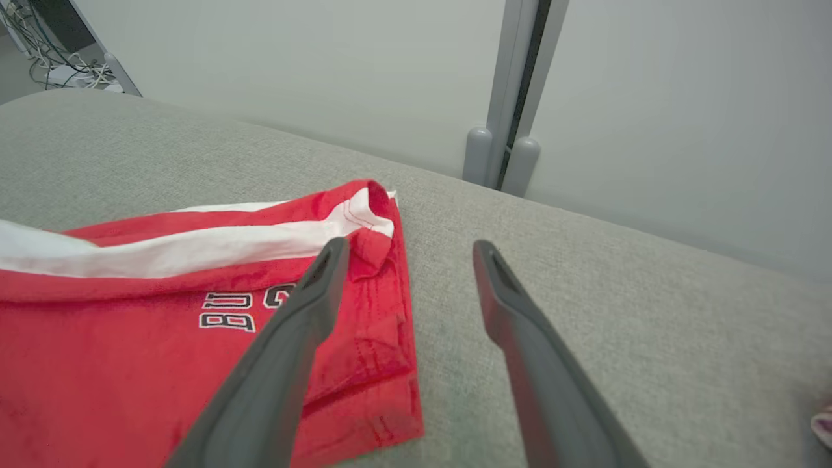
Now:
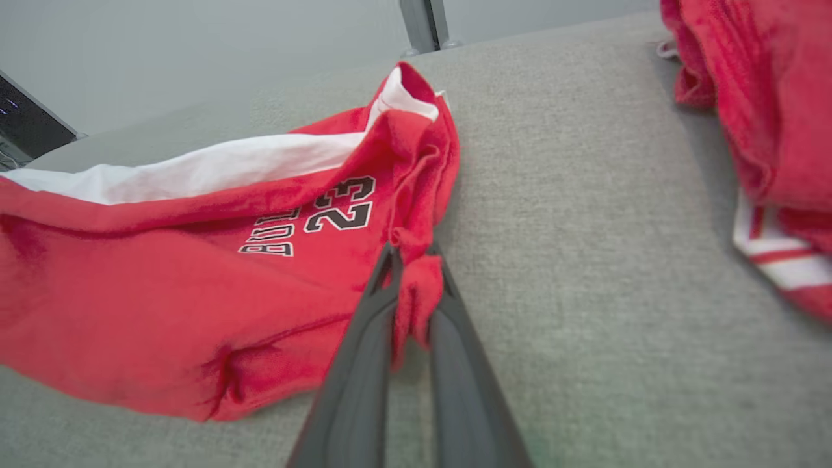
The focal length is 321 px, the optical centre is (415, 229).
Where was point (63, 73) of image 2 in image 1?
out of view
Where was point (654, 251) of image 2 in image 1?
out of view
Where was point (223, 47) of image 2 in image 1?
[290, 46]
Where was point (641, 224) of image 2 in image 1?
out of view
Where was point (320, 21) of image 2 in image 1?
[402, 66]
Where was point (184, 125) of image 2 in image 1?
[212, 183]
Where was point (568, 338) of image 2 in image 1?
out of view
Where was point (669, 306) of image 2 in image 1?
out of view
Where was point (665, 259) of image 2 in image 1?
out of view
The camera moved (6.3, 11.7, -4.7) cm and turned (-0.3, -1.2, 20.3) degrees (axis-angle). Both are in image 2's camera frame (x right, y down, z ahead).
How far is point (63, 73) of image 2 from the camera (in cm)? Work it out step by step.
Same point in image 1: out of view, so can't triangulate
Depth by eye ~ 69.4 cm
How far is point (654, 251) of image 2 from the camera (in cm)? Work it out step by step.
Same point in image 1: out of view, so can't triangulate
Depth by eye ~ 10.7 cm
